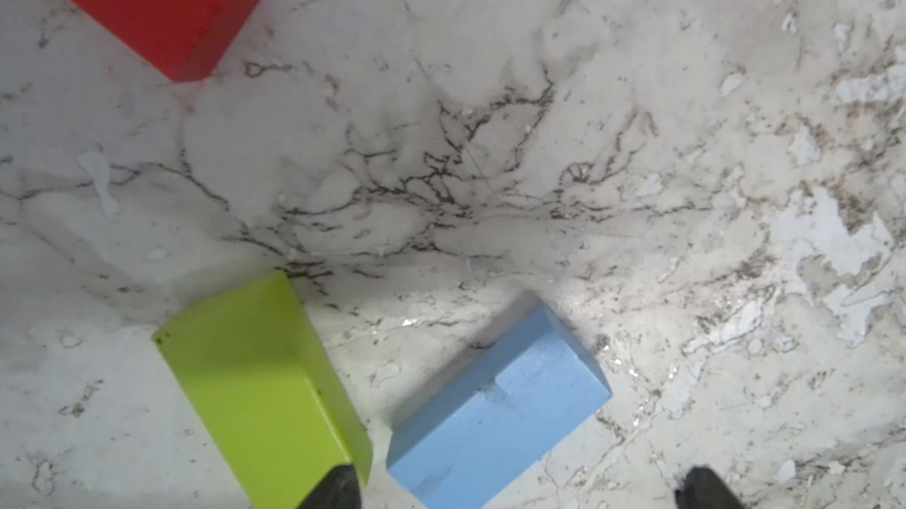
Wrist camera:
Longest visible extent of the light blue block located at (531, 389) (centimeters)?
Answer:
6.1 centimetres
